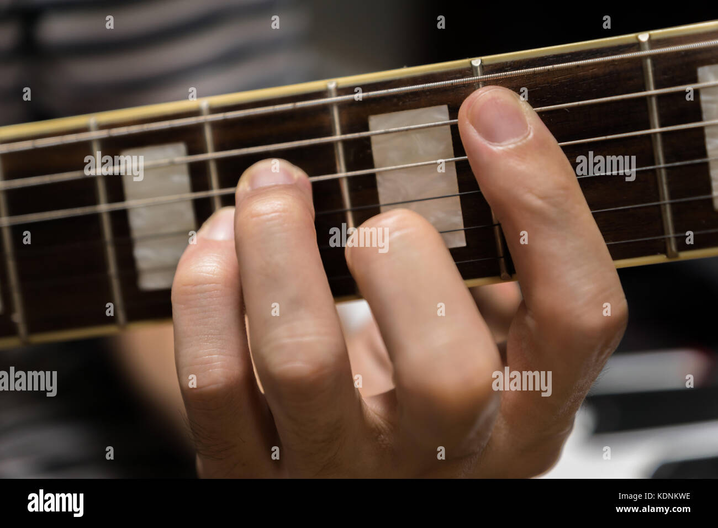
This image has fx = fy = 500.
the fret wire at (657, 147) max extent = 5.0 cm
